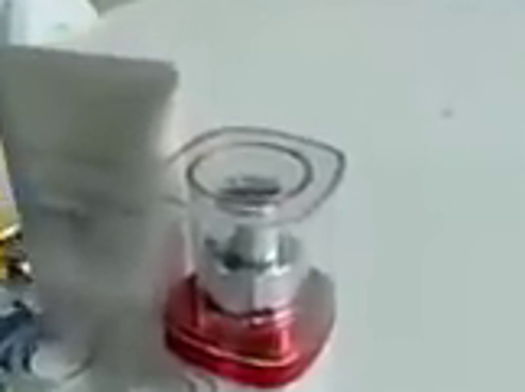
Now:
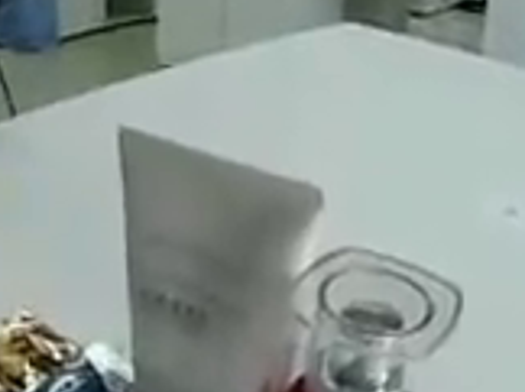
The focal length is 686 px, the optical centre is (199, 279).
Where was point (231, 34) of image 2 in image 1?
out of view
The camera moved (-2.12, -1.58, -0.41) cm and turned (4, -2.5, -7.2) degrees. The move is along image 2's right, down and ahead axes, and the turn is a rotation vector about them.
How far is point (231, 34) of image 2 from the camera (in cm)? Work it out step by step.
Same point in image 1: out of view, so can't triangulate
Estimated depth ~ 282.9 cm
